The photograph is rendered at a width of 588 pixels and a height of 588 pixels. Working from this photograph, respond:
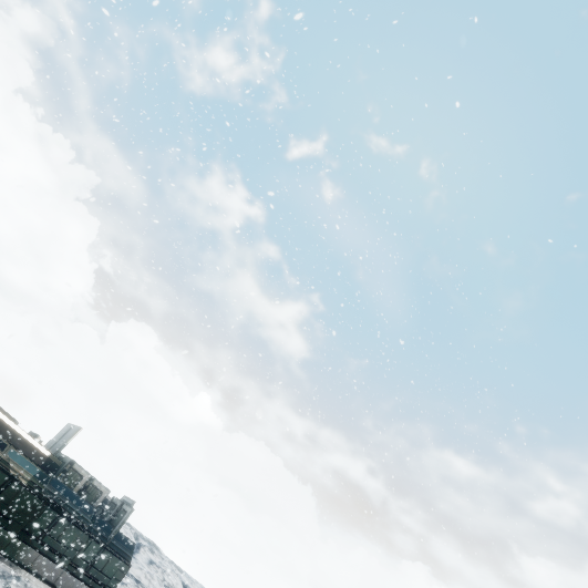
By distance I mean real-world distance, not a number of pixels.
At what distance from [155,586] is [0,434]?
26607 mm

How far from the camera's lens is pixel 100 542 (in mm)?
23400

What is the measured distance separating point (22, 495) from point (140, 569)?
2399 centimetres

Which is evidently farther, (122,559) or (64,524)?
(122,559)

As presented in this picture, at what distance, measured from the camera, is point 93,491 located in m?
25.2

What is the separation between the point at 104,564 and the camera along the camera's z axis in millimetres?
23434

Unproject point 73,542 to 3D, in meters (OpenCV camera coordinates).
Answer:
(-12.91, 14.44, 22.47)

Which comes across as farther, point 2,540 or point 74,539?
point 74,539

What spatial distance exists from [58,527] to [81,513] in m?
1.20

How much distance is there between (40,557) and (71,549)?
152cm

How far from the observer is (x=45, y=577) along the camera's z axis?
21422 millimetres

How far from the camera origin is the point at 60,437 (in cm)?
2906

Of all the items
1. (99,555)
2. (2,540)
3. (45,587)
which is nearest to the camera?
(2,540)

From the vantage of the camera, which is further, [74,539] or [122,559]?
[122,559]

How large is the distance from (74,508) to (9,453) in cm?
497

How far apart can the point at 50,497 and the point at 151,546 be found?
36318 millimetres

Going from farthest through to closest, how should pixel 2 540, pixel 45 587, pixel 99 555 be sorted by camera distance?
pixel 99 555 → pixel 45 587 → pixel 2 540

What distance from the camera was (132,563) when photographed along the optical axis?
38.5 meters

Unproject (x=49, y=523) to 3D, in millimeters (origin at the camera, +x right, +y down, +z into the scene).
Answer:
(-13915, 12917, 21760)

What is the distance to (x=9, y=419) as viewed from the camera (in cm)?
2420

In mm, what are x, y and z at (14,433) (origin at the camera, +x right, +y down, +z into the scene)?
(-17220, 8443, 23280)

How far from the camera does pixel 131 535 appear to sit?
47.7m

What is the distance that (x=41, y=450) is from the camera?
80.1 ft
